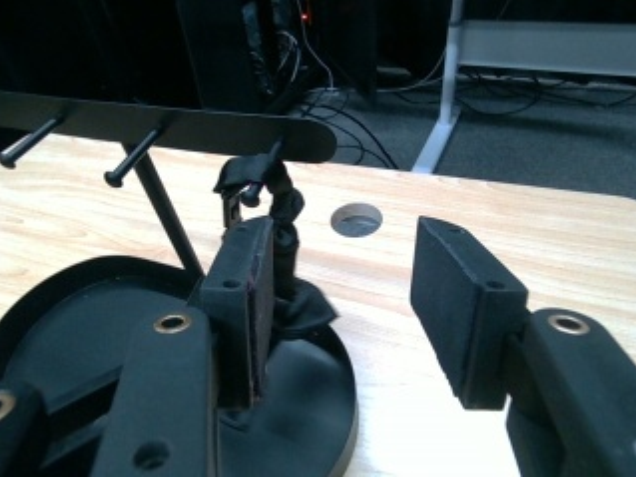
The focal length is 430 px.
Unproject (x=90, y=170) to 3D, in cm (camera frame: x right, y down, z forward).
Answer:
(-29.3, -8.8, 54.9)

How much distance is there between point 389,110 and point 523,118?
0.514 metres

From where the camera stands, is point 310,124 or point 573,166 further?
point 573,166

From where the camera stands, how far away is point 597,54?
134.9cm

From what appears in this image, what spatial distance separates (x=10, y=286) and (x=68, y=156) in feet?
0.772

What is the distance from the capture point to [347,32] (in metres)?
1.612

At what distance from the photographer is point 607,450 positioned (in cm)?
4.7

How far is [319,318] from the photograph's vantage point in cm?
26.1

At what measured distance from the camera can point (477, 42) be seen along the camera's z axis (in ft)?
4.738

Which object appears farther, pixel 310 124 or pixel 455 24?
pixel 455 24

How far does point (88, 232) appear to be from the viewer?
1.505 ft

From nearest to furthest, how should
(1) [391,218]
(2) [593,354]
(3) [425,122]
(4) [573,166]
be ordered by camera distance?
(2) [593,354], (1) [391,218], (4) [573,166], (3) [425,122]

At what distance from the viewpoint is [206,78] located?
146.9 centimetres

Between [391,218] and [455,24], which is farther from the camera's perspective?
[455,24]

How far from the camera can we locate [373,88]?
5.392 feet

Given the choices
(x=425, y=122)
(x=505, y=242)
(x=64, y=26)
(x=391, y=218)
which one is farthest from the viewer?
(x=425, y=122)

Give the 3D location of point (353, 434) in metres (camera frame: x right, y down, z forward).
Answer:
(0.021, 0.116, 0.258)

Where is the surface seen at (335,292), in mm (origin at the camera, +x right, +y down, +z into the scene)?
(15, 44, 359)

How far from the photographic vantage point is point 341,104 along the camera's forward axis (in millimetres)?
1898

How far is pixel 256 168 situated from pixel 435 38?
1.852m

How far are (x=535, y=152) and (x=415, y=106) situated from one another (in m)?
0.532

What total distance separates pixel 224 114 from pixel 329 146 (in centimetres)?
5.1

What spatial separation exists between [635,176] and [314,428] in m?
1.503
